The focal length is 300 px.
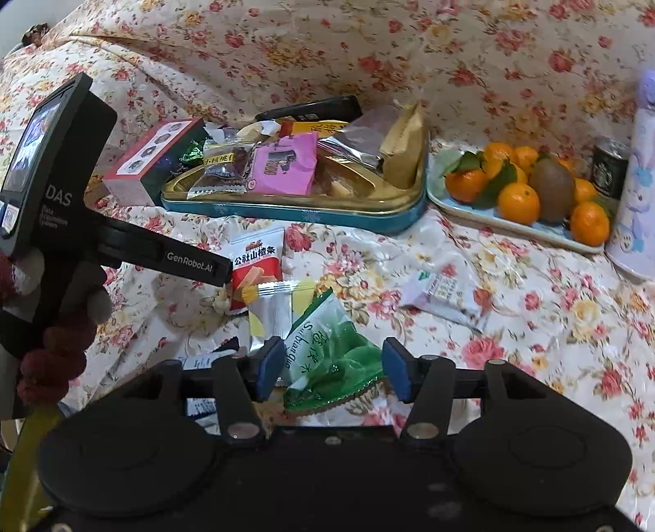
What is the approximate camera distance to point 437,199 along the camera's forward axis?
25.2 centimetres

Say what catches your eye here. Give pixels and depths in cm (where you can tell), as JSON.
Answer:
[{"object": "green packet", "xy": [332, 352]}, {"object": "dark can", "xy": [610, 172]}, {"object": "white packet", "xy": [446, 291], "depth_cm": 19.8}, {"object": "red-and-white packet", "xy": [256, 262], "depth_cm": 23.8}, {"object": "silver-yellow packet", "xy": [272, 311], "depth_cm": 19.7}, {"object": "pale bottle", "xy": [639, 197]}]

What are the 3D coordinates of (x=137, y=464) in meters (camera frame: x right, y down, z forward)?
(-0.036, 0.036, 0.038)

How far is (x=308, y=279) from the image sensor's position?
23.5cm

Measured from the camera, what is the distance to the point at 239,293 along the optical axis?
0.732 feet

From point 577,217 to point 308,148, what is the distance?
0.869 ft

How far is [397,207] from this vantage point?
0.804ft

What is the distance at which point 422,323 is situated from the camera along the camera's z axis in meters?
0.197

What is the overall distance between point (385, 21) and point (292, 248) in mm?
256

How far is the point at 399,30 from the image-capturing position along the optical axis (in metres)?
0.243

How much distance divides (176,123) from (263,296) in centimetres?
33.9

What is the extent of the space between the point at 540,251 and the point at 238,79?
445mm

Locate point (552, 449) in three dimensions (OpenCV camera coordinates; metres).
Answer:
(0.043, 0.036, 0.041)

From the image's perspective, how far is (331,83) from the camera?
34.3 cm

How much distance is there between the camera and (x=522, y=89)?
0.779 ft

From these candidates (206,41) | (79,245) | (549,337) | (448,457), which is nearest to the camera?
(448,457)

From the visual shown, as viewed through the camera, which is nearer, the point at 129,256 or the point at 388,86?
the point at 129,256

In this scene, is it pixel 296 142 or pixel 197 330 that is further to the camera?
pixel 296 142
